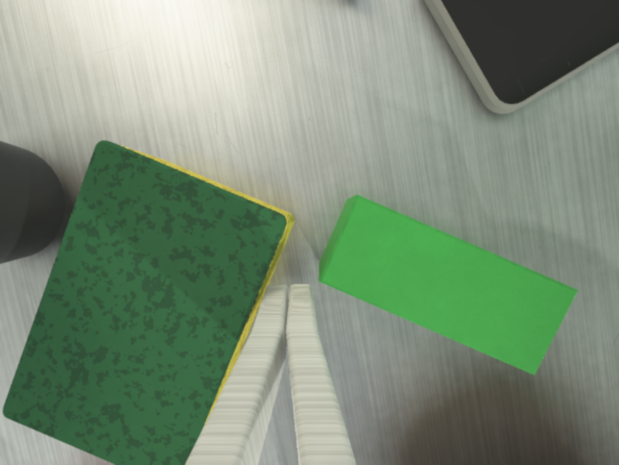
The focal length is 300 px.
| Euclidean distance the block located at (444, 283) to the sponge located at (144, 309) | 10.7 centimeters |
| Euclidean distance the spot at pixel (354, 173) to the spot at pixel (47, 244) | 15.5 centimeters |
| Euclidean distance the spot at pixel (340, 164) to the spot at pixel (57, 248) | 14.7 centimeters |
| Euclidean distance the spot at pixel (223, 151) to the spot at pixel (494, 93) | 12.4 centimeters |
| the spot at pixel (57, 248) vs the spot at pixel (494, 93) nearer | the spot at pixel (494, 93) |
| more remote of the spot at pixel (223, 151) and the block located at (444, 283) | the spot at pixel (223, 151) |
| the sponge located at (144, 309) depth value | 10.8 centimeters |
